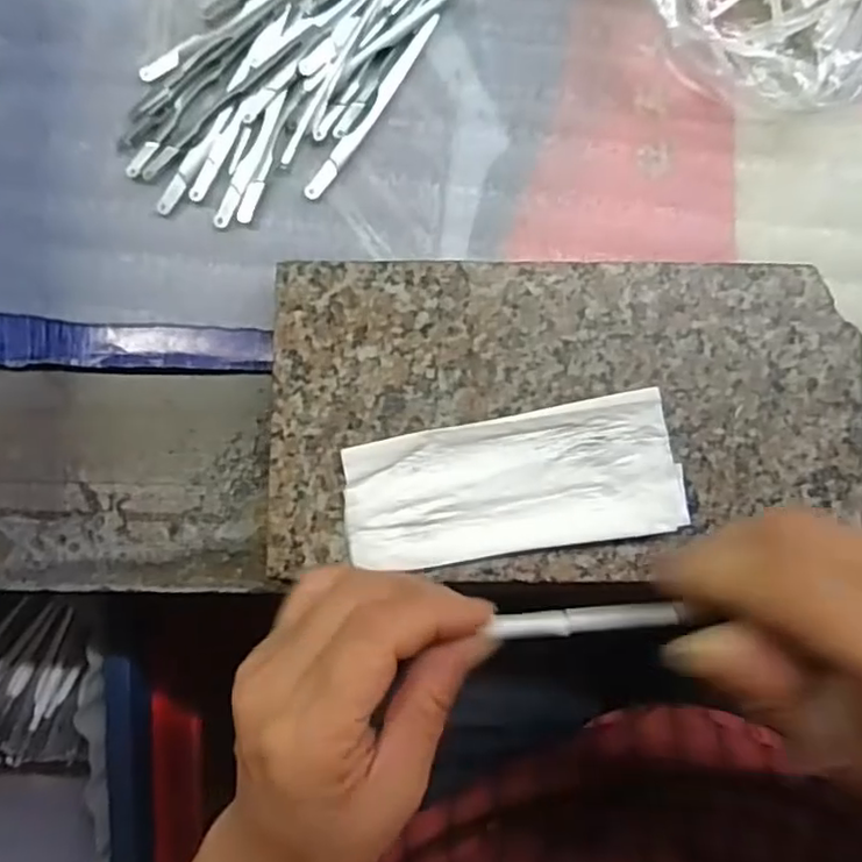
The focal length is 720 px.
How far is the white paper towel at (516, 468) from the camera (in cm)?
29.0
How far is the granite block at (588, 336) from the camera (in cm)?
31.0
